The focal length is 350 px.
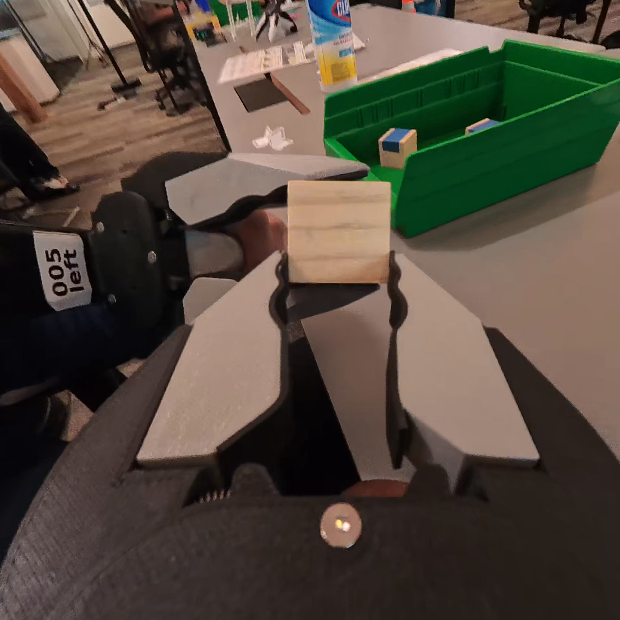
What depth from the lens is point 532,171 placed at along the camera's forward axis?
0.348 meters

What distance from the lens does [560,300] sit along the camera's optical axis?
0.275 meters

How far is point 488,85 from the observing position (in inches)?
18.23

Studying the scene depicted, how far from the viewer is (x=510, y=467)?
61 mm

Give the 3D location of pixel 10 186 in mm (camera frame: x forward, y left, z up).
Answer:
(638, 514, 219)

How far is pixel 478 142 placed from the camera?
0.292 m

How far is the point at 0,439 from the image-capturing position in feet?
0.984

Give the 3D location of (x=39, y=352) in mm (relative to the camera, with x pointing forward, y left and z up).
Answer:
(377, 266, -39)

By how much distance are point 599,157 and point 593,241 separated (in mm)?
151

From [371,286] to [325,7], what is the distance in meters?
0.731

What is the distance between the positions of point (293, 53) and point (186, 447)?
1294 millimetres

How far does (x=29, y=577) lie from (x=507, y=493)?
0.071 m

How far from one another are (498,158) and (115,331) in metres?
0.436

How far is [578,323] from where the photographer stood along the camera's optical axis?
0.848ft

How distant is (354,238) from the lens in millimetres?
129

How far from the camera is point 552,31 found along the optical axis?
2.749 meters

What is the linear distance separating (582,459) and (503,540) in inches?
1.00

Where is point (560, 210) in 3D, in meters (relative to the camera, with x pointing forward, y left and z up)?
(0.342, -0.271, 0.108)
